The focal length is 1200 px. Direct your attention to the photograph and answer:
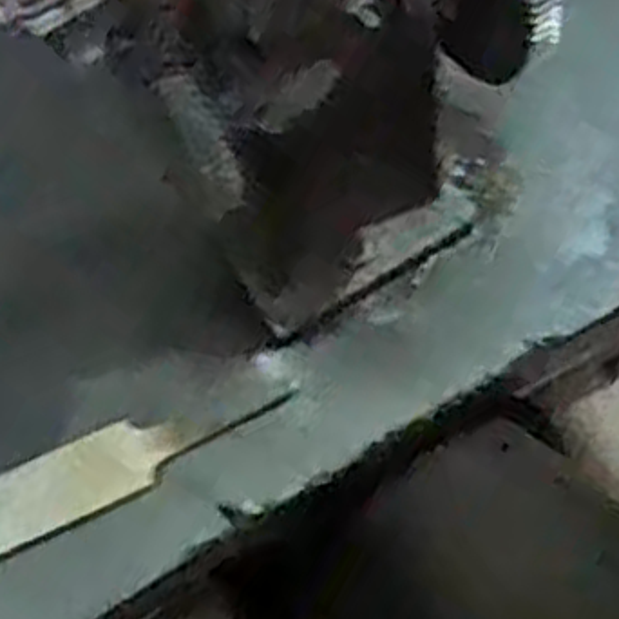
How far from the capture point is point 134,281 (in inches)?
16.13

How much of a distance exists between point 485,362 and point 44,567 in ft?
0.519

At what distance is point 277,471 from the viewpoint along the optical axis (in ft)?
1.270

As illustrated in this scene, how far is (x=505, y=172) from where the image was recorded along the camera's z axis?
16.94 inches

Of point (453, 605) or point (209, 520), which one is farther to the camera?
point (453, 605)

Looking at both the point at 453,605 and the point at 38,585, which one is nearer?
the point at 38,585

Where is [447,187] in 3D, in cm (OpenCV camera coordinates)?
(4.8, -4.2, 42.0)

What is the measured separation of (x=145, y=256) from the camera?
0.409 meters

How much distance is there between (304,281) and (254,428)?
0.053 metres

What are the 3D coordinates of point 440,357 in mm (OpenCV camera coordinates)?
(44, 16, 404)

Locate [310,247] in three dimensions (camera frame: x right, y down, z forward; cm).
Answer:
(0.0, -2.1, 41.1)

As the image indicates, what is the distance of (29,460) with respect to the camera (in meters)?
0.388

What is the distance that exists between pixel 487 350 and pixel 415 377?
2.6cm

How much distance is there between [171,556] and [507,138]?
188mm

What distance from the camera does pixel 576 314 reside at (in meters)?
0.413

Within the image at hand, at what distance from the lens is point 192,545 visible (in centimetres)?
37.9

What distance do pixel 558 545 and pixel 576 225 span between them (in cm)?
11.2

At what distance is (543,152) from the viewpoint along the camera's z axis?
434 millimetres

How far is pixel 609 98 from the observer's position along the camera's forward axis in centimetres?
44.8

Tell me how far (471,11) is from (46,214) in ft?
0.514
